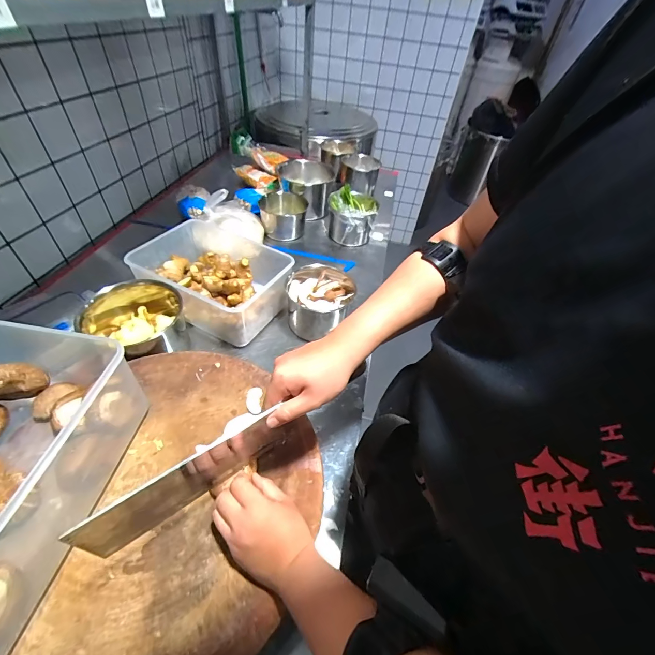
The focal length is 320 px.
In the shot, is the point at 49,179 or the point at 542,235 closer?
the point at 542,235

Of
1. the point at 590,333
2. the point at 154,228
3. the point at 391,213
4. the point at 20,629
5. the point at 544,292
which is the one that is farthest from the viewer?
the point at 391,213

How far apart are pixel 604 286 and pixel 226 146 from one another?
1665mm

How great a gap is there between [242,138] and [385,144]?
1179 mm

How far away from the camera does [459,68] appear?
5.586 ft

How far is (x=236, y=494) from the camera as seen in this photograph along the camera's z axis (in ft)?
1.24

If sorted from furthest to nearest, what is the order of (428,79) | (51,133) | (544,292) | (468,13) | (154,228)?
(428,79)
(468,13)
(154,228)
(51,133)
(544,292)

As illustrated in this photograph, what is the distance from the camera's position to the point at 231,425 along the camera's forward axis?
47.6 centimetres

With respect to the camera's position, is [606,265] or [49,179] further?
[49,179]

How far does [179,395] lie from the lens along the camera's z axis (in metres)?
0.52

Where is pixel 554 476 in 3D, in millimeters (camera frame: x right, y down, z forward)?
(102, 67, 145)

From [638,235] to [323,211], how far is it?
3.282 ft

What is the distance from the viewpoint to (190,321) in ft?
2.30

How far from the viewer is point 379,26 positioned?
1.64 m

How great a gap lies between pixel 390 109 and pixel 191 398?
2044mm

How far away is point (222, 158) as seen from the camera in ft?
4.73

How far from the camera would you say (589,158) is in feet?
0.61

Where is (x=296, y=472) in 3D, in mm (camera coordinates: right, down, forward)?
(-44, 203, 452)

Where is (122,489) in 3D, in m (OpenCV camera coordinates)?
(-0.269, 0.212, 0.422)

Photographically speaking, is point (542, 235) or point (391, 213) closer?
point (542, 235)

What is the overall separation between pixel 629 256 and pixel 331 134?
1.67 m

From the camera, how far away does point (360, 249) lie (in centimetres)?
99.1

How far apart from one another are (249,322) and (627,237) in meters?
0.60
